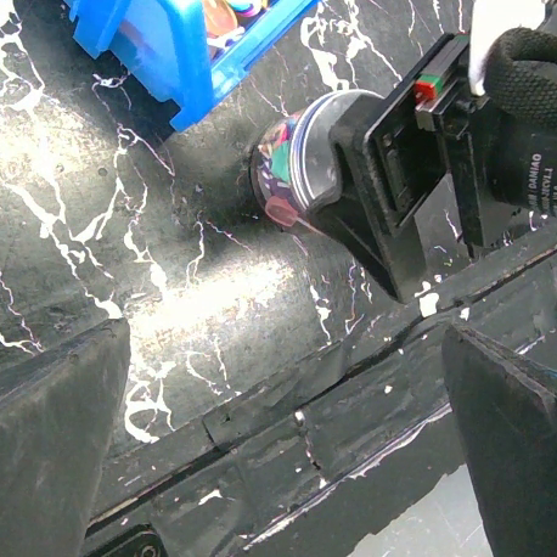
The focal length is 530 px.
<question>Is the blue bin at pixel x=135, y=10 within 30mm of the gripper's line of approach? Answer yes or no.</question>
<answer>No.</answer>
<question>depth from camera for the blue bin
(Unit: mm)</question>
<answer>229mm.</answer>
